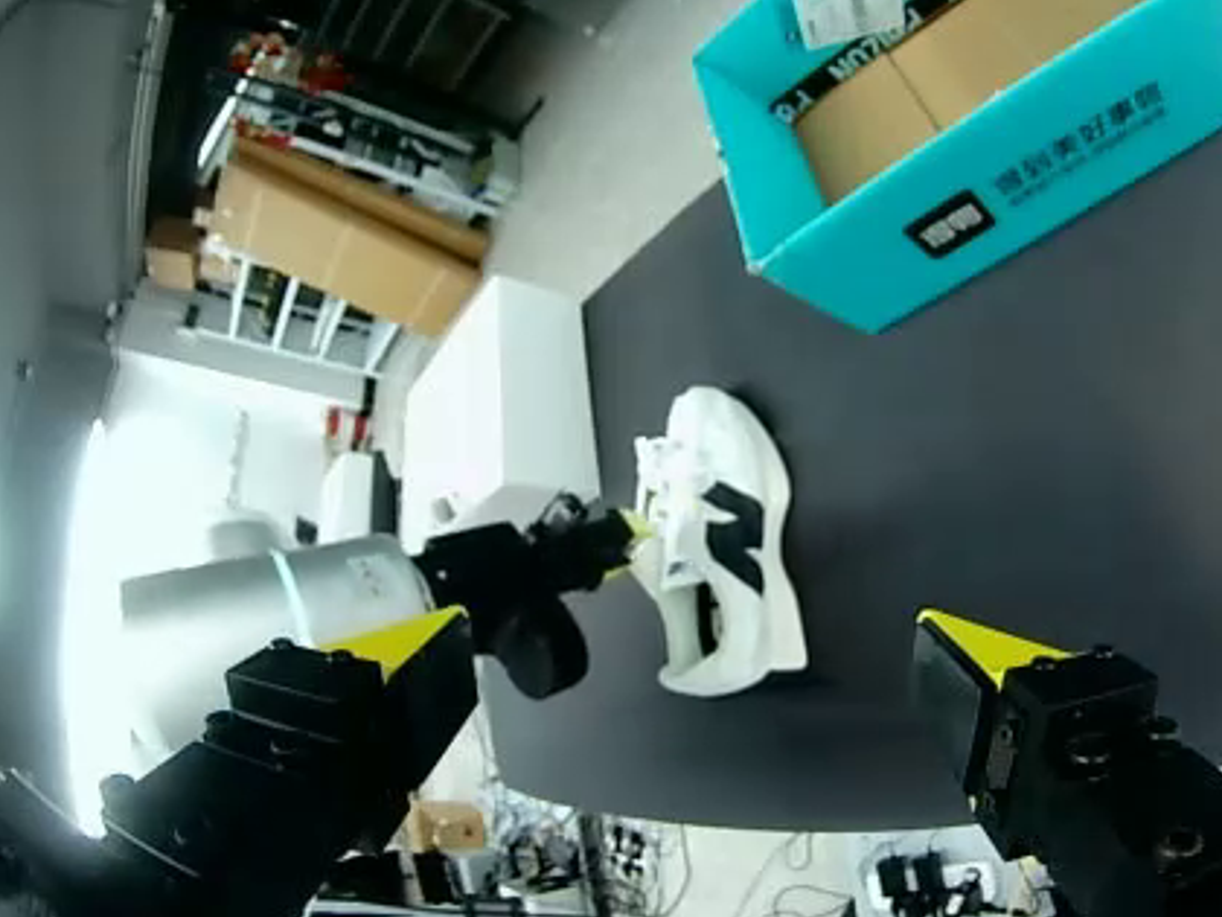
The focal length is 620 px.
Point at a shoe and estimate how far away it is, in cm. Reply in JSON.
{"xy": [714, 475], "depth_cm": 53.3}
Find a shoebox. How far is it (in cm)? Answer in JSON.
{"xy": [1019, 36], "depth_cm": 43.1}
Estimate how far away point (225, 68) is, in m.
2.268
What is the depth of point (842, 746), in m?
0.448
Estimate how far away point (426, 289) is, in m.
3.529
